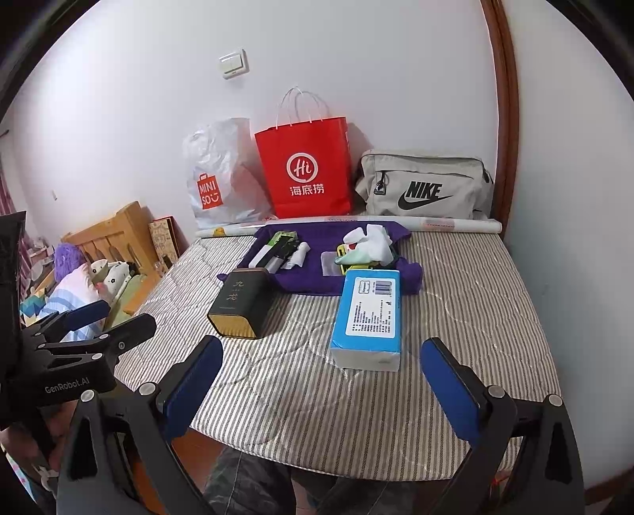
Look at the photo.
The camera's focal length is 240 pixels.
| the dark tea tin est. width (centimeters) | 10 |
| measured distance the dark tea tin located at (240, 303) to the striped mattress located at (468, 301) (centimeters) | 40 |
| 3D dist the small rolled white sock located at (298, 256) to the blue tissue pack located at (369, 317) (centimeters) | 25 |
